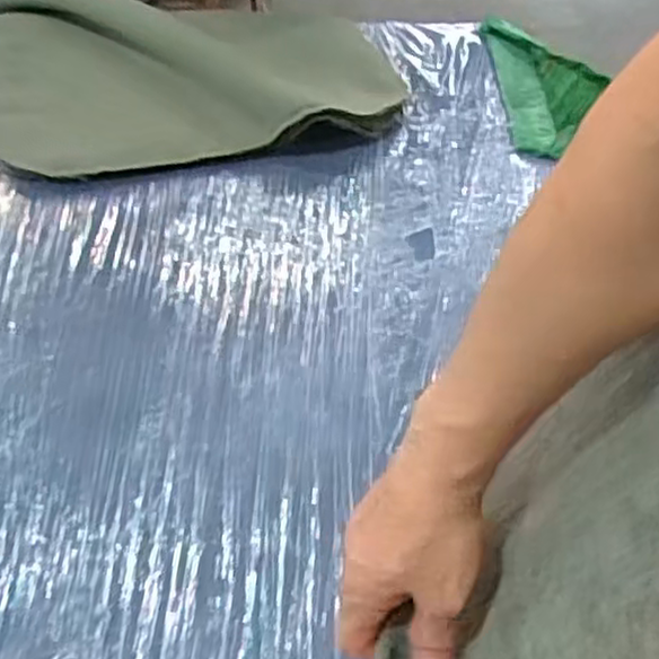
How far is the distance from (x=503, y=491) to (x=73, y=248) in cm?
44.8

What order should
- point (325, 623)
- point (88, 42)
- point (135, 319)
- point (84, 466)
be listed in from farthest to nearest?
point (88, 42)
point (135, 319)
point (84, 466)
point (325, 623)

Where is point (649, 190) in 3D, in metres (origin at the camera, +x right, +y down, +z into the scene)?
(0.127, -0.055, 0.310)

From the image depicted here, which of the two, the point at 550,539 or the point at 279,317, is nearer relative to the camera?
the point at 550,539

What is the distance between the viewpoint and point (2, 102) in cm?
87.4

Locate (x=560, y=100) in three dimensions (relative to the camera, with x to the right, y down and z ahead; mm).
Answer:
(288, -286, 977)

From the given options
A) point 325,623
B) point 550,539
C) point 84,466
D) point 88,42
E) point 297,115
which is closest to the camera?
point 550,539

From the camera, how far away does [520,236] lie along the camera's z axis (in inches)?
14.25

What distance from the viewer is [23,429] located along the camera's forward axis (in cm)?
66.3

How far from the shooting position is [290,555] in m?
0.606

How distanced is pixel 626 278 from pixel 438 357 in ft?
1.182

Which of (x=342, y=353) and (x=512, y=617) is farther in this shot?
(x=342, y=353)

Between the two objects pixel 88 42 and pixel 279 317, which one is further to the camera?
pixel 88 42

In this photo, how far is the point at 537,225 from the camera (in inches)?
13.77

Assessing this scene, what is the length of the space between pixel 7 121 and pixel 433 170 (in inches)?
17.49

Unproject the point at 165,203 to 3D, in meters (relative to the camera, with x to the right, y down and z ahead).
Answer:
(-0.157, -0.124, 0.799)

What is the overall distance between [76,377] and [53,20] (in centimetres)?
47.4

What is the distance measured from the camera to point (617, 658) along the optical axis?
385 mm

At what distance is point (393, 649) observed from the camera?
507 millimetres

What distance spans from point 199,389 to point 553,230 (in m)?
0.399

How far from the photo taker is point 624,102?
12.06 inches

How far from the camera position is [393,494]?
0.468 m

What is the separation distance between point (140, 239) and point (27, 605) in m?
0.323
